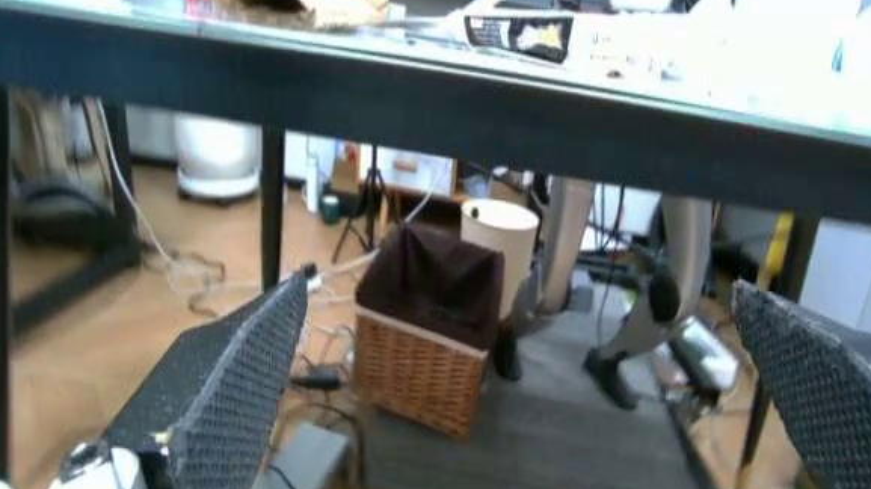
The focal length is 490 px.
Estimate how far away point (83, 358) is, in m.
1.378
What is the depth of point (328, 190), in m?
2.541
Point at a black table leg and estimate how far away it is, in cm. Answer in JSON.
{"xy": [273, 245], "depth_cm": 111.3}
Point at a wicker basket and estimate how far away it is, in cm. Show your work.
Pixel: (417, 373)
Opposite edges: (356, 352), (477, 397)
Span in pixels = √((477 - 356)² + (397 - 352)²) = 129 px
Real span ≈ 28.3 cm
Depth = focal length · real span / span in pixels = 490 · 28.3 / 129 = 107.5 cm
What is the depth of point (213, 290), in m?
1.765
